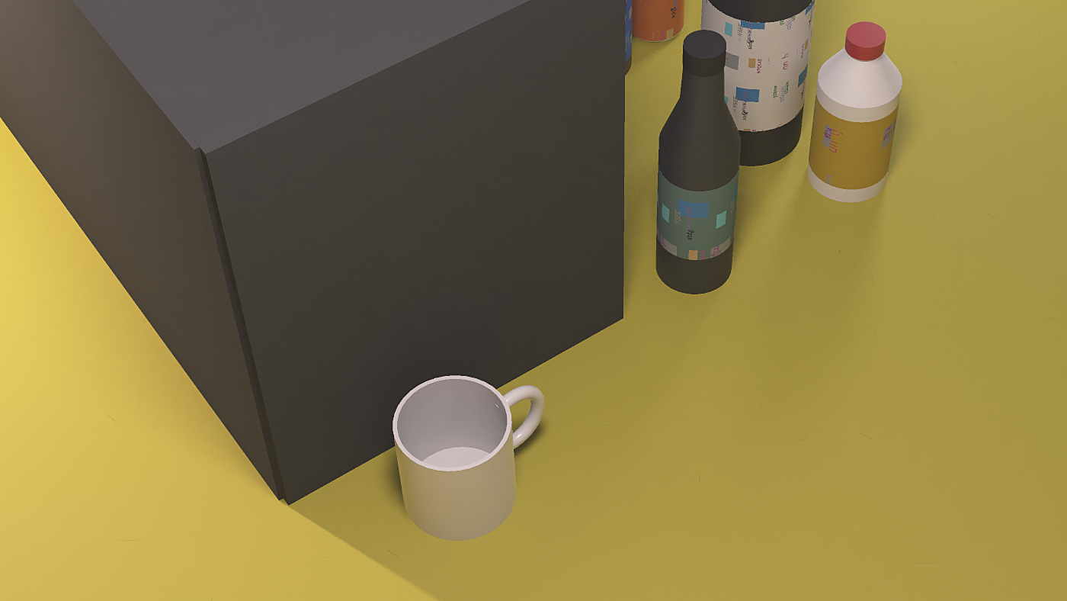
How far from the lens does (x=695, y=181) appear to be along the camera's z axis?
133.8cm

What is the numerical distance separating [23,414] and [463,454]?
1.098ft

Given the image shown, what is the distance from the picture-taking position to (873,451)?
1330 mm

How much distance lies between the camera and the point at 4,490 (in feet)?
4.369

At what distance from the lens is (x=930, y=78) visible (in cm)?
158.2

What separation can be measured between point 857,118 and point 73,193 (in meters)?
0.617

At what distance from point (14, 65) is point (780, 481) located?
26.10 inches

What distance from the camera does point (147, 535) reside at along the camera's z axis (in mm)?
1303

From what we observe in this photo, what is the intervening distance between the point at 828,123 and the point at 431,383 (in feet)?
1.294

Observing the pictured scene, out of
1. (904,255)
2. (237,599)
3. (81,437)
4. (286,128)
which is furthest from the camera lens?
(904,255)

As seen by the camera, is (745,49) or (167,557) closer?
(167,557)

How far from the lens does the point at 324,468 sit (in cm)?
131.2

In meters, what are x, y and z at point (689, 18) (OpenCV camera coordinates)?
(0.139, -0.252, 1.643)

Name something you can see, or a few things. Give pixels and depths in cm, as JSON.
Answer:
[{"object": "bottle", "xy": [854, 117], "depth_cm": 142.0}]

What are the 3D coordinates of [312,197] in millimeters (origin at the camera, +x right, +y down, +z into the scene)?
(-135, -63, 1123)

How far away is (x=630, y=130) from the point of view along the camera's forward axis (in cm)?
155.3

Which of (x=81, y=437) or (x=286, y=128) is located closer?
(x=286, y=128)

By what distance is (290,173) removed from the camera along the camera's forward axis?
1098 millimetres
